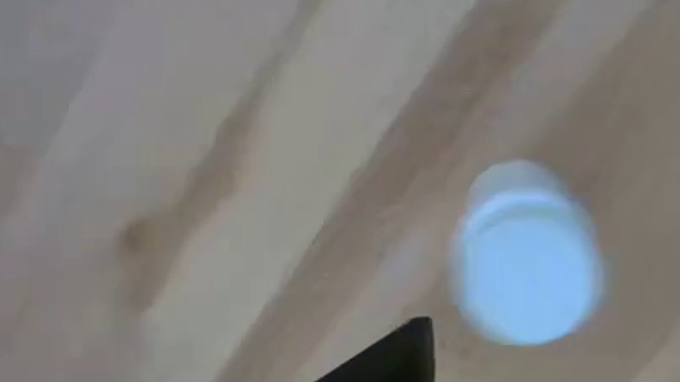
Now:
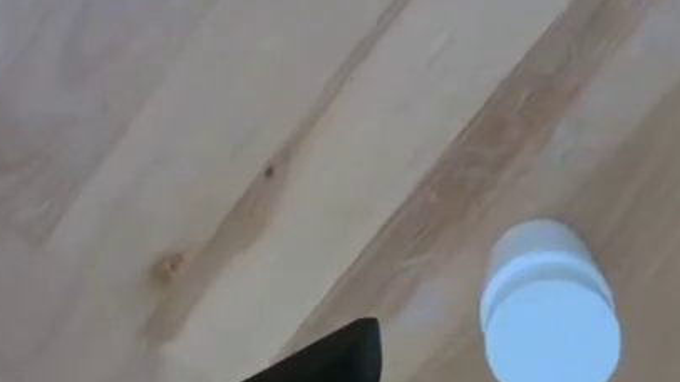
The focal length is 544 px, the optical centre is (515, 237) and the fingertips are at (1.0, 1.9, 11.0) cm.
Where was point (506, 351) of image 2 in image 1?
[488, 290]
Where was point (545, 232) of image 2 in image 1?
[517, 172]
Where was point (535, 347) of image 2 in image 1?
[512, 286]
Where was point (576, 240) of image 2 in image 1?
[551, 178]
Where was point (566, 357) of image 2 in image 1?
[545, 294]
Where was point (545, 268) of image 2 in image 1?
[517, 207]
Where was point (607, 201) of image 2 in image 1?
[581, 138]
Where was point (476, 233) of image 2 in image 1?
[450, 178]
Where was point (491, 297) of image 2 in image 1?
[466, 241]
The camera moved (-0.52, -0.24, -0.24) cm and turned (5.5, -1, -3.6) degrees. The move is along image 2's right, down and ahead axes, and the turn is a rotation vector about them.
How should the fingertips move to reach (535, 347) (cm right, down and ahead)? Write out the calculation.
Same point in image 1: (512, 286)
Lens distortion: small
Corrected for the turn = (512, 286) rotated by (-5.5, 1, 3.6) degrees = (517, 339)
Disparity in x = 517 − 535 = -18 px
Pixels from centre = 517 − 515 = 2 px
Depth = (focal length × move right − pixels from centre × move ahead) / disparity = (544 × (-0.52) − 2 × (-0.24)) / (-18) = (-282.88 − (-0.48)) / (-18) = -282.4 / (-18) = 15.7 cm
Right of the camera = (x − centre x) × depth / focal length = (535 − 515) × 15.7 / 544 = 0.6 cm
Down from the camera = (y − centre y) × depth / focal length = (347 − 237) × 15.7 / 544 = 3.2 cm
Offset = (right, down, depth) − fingertips = (0.6, 3.2, 15.7) − (1.0, 1.9, 11.0) = (-0.4, 1.3, 4.7) cm
Would the fingertips close on that exact spot? no
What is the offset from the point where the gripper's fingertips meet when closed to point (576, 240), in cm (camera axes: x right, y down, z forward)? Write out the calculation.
Same point in image 1: (551, 178)
Lens distortion: small
Corrected for the turn = (551, 178) rotated by (-5.5, 1, 3.6) degrees = (562, 233)
Disparity in x = 562 − 576 = -14 px
Pixels from centre = 562 − 515 = 47 px
Depth = (focal length × move right − pixels from centre × move ahead) / disparity = (544 × (-0.52) − 47 × (-0.24)) / (-14) = (-282.88 − (-11.28)) / (-14) = -271.6 / (-14) = 19.4 cm
Right of the camera = (x − centre x) × depth / focal length = (576 − 515) × 19.4 / 544 = 2.2 cm
Down from the camera = (y − centre y) × depth / focal length = (240 − 237) × 19.4 / 544 = 0.1 cm
Offset = (right, down, depth) − fingertips = (2.2, 0.1, 19.4) − (1.0, 1.9, 11.0) = (1.2, -1.8, 8.4) cm
Would the fingertips close on that exact spot? no
